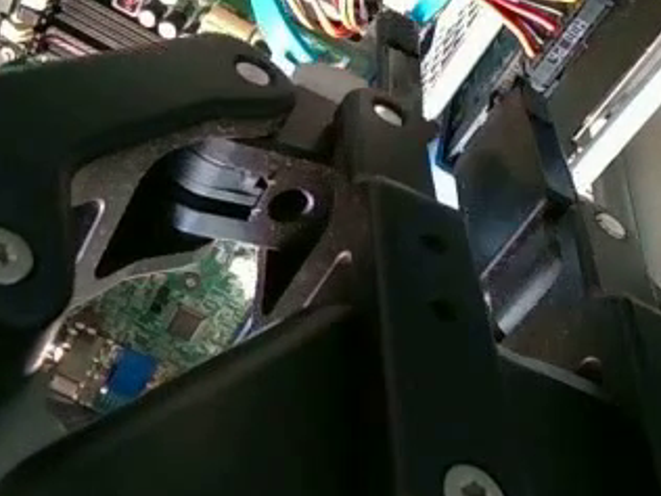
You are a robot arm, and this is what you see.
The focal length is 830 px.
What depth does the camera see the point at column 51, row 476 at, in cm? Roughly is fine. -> 6
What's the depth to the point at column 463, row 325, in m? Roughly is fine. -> 0.08
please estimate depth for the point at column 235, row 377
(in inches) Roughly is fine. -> 3
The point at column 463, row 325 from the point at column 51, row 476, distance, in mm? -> 40
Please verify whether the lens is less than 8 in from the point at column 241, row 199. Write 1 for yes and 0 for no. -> 1
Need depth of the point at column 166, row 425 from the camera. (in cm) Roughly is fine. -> 7
